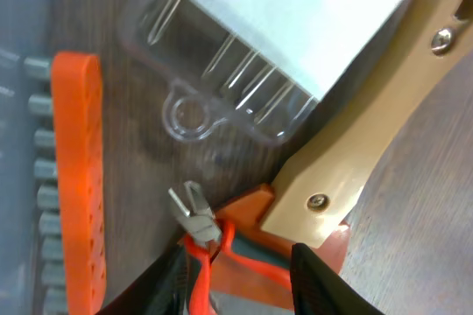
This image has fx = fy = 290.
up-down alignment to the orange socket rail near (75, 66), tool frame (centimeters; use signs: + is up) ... +5.8
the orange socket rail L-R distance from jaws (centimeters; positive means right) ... -5.6
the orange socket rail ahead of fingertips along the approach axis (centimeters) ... 3.0
